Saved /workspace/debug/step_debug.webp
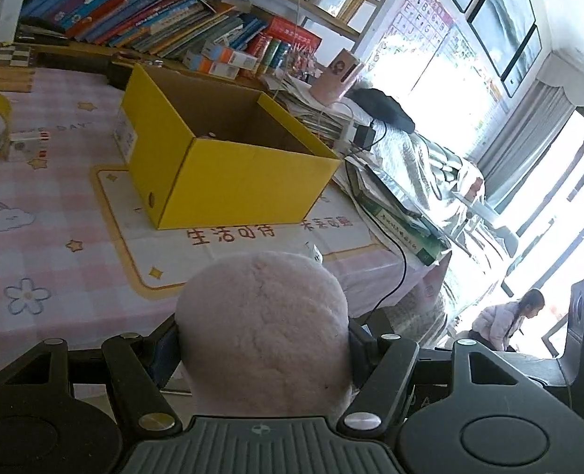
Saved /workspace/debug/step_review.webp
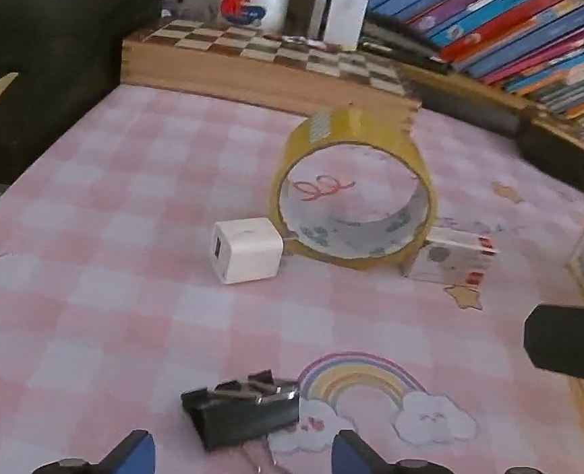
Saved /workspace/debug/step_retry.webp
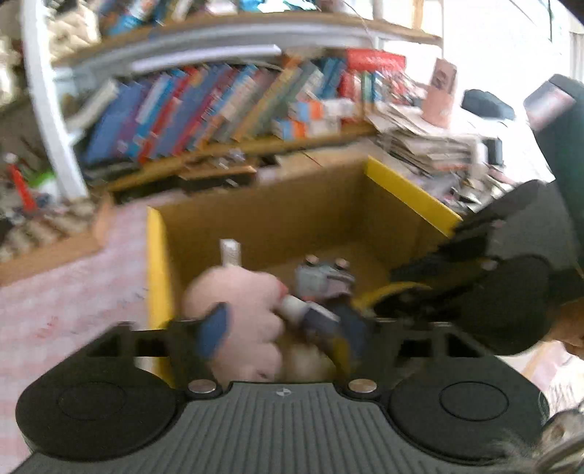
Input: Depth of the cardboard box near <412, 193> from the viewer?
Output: Around 23.8 centimeters.
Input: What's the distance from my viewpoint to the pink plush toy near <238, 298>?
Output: Around 19.3 centimeters.
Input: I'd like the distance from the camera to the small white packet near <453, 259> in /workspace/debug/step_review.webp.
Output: Around 29.6 centimeters.
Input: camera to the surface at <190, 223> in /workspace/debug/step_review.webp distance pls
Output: Around 29.7 centimeters.
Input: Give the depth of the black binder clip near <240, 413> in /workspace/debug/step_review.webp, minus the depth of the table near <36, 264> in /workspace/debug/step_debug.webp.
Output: -6.9 centimeters.
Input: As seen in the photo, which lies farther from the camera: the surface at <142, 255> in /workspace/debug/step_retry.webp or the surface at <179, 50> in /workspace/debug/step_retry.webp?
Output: The surface at <179, 50> in /workspace/debug/step_retry.webp.
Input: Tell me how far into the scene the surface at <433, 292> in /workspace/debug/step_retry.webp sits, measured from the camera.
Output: Around 13.2 centimeters.
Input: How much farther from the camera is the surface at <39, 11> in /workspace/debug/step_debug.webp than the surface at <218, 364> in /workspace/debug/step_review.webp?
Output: 26.0 centimeters.
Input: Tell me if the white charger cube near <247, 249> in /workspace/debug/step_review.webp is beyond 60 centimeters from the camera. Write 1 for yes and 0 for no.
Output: 0
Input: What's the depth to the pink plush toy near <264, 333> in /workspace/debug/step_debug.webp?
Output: Around 10.8 centimeters.
